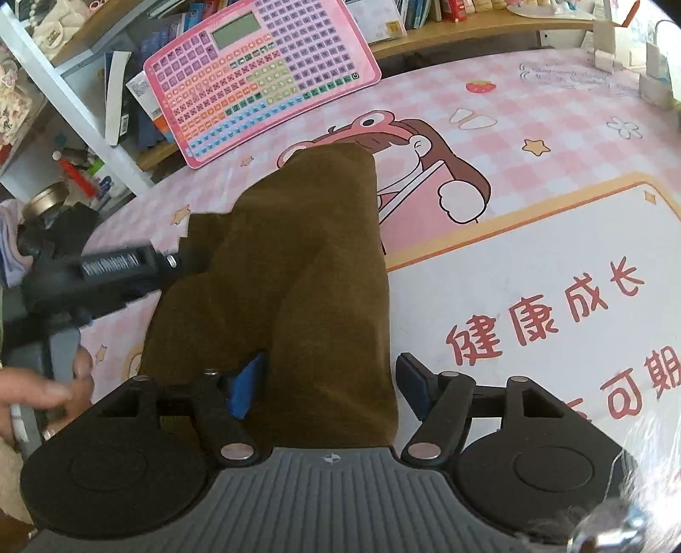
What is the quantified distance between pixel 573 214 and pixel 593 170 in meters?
0.06

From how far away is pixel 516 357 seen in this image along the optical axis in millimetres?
142

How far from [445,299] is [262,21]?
0.44 metres

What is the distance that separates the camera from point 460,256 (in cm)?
18.7

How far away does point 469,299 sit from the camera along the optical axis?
0.556 ft

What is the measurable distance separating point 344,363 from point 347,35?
0.43 meters

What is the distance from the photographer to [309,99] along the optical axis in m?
0.38

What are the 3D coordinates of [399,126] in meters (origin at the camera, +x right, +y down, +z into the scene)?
(0.070, -0.160, 0.290)

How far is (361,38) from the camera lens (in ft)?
1.11

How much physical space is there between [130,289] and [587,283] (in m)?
0.26

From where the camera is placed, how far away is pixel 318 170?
173 millimetres

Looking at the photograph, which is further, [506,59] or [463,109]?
[506,59]

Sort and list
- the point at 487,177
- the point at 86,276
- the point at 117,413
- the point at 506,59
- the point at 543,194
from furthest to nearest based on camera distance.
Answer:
the point at 506,59, the point at 487,177, the point at 543,194, the point at 86,276, the point at 117,413

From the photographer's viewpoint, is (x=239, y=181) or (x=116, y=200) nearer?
(x=239, y=181)

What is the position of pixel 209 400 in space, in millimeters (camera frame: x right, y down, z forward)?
(-31, 29, 73)

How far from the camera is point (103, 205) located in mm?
569

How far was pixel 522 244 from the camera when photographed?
172 millimetres

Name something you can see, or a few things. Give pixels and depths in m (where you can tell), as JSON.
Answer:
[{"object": "folded olive-brown garment", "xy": [298, 264]}, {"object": "pink checked table mat", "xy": [532, 255], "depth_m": 0.166}]
